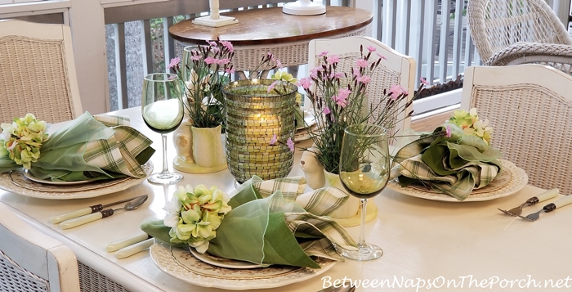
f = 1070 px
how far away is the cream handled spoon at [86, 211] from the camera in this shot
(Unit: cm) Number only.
189
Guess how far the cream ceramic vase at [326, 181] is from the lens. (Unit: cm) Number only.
190
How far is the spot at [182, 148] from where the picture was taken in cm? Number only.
212
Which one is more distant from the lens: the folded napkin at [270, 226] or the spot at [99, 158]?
spot at [99, 158]
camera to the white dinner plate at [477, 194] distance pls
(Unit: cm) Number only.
193
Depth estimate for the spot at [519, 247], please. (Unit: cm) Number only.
178
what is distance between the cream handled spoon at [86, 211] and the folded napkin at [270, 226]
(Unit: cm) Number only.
42
